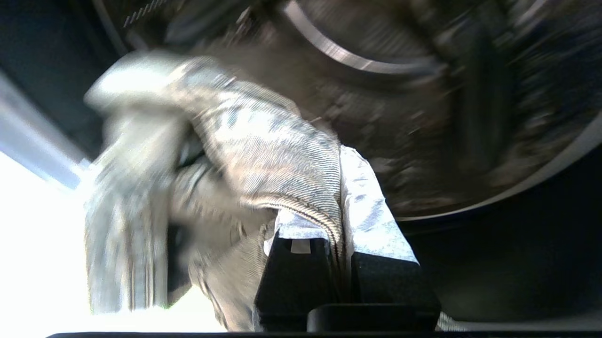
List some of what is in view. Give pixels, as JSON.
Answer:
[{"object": "drum", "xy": [376, 57]}]

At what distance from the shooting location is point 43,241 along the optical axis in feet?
1.844
